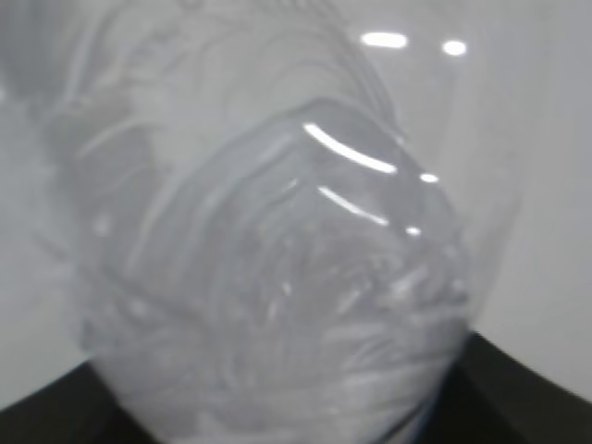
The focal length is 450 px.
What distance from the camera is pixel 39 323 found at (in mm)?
241

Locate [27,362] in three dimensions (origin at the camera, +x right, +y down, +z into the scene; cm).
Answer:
(-13.7, 8.0, 23.1)

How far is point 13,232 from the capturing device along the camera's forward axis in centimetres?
24.3

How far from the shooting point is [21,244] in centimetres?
24.4

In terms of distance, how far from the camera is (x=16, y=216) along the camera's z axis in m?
0.245

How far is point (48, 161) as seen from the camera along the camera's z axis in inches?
10.18

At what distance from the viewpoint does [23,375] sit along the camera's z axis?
0.228m

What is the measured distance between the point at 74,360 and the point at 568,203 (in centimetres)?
32.0

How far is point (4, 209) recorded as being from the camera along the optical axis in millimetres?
243

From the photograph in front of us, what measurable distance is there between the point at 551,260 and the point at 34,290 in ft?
1.049

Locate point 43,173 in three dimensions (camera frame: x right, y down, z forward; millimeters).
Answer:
(-143, -18, 257)

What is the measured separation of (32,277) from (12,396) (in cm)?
5.9

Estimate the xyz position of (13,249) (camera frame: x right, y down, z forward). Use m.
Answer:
(-0.150, 0.023, 0.241)

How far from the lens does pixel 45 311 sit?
245mm

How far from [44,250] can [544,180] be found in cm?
31.2

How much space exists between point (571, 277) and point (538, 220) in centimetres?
4.4

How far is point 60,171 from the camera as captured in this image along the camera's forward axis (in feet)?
0.845
